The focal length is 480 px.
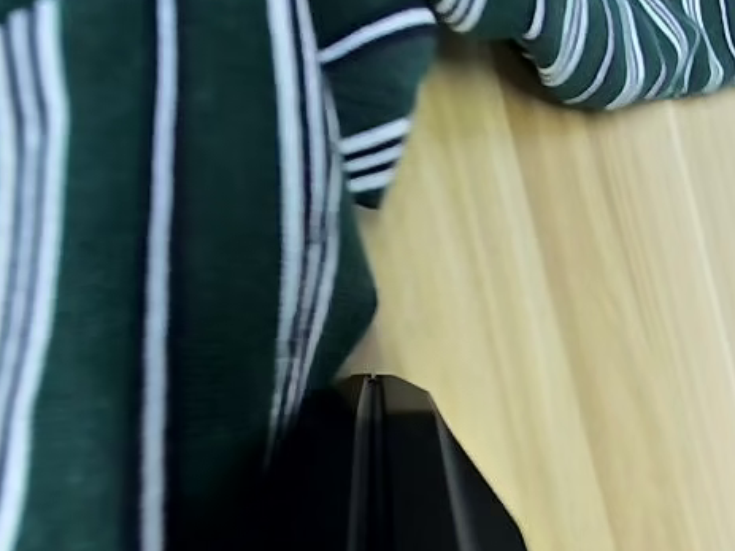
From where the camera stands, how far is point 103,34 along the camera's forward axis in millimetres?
86

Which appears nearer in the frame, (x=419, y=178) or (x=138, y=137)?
(x=138, y=137)

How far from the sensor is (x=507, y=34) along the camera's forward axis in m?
0.111

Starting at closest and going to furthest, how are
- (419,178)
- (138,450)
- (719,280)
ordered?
(138,450), (419,178), (719,280)

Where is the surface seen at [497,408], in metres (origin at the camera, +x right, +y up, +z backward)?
(0.035, -0.035, -0.124)

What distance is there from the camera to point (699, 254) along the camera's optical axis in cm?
16.9

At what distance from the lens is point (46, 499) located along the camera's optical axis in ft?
0.247

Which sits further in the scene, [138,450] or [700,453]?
[700,453]

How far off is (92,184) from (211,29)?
3.2cm

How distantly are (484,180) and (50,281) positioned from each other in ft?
0.323

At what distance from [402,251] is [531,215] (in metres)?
0.044

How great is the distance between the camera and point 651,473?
14.6 centimetres

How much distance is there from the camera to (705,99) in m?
0.179

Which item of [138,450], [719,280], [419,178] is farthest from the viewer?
[719,280]

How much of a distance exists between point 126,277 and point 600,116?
13.9cm

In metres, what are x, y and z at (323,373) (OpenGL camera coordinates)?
(-0.008, -0.018, -0.088)

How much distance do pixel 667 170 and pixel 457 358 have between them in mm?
105

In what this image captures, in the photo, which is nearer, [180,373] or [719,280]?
[180,373]

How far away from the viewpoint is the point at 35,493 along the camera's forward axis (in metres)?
0.075

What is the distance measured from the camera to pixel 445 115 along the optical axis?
0.123m

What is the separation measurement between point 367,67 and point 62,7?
0.052m

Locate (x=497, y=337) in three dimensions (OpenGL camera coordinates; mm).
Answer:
(34, -16, -126)

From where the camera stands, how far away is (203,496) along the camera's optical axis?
0.074 metres
